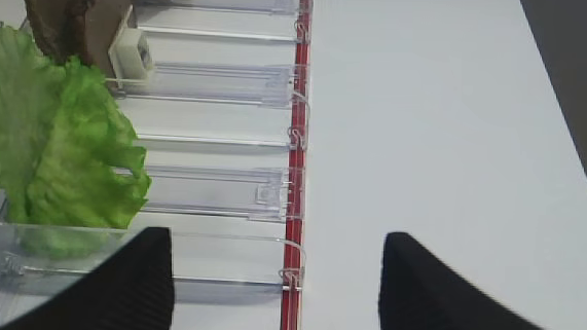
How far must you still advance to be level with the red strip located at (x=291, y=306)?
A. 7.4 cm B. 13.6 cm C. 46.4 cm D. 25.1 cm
B
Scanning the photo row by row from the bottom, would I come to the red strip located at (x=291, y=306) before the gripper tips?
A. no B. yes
B
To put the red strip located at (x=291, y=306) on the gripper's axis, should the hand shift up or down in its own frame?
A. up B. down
B
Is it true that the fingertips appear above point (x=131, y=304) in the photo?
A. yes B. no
A
